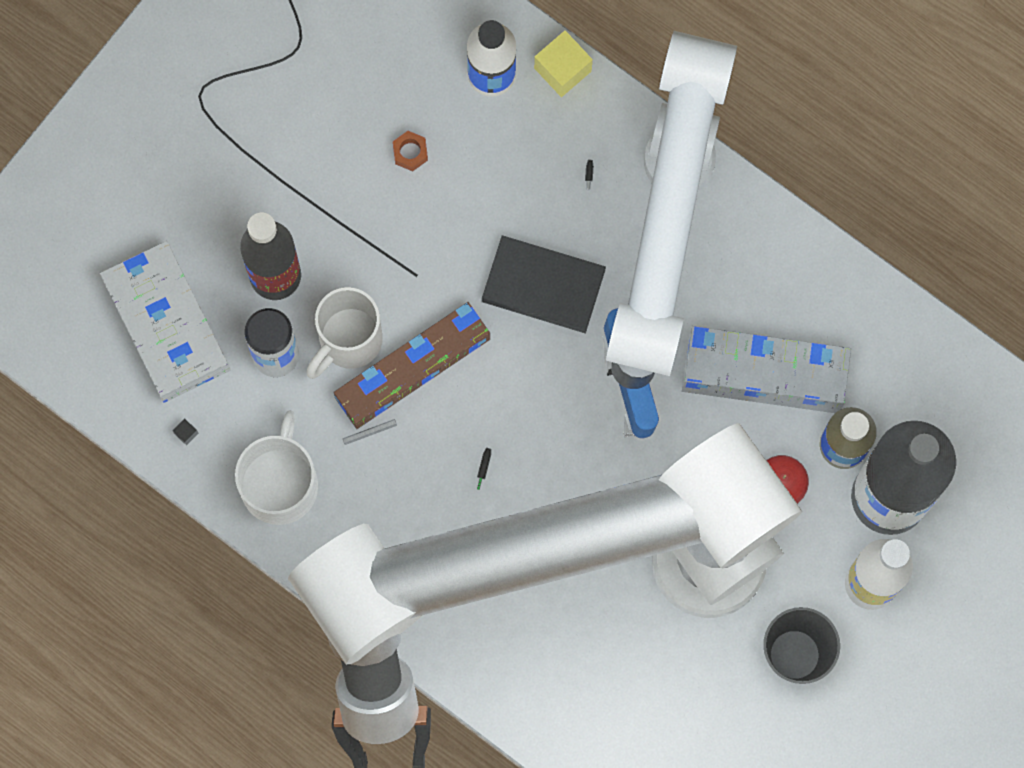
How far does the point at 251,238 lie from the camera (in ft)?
11.795

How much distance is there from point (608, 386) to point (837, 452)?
279mm

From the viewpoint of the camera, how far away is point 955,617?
146.61 inches

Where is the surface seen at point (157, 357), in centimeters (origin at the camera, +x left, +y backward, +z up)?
(40.1, -373.7, 3.0)

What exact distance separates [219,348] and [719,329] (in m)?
0.566

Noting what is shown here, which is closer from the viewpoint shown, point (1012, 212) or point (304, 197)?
point (304, 197)

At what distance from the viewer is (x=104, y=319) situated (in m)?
3.787

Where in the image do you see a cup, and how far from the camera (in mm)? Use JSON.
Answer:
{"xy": [801, 645], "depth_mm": 3713}

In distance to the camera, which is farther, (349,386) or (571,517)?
(349,386)

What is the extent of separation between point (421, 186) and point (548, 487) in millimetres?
382

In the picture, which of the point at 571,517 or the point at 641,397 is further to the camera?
the point at 641,397

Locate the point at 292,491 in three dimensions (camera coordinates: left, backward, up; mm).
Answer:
(249, -3744, -122)

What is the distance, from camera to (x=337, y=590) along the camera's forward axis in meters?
3.313

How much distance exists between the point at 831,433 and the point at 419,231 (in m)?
0.534

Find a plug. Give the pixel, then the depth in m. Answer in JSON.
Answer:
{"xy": [484, 466], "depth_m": 3.745}

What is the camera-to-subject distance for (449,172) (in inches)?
150.51

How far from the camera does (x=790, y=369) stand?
146.27 inches

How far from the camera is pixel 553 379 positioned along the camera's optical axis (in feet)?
12.387

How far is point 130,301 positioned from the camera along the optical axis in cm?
375.0
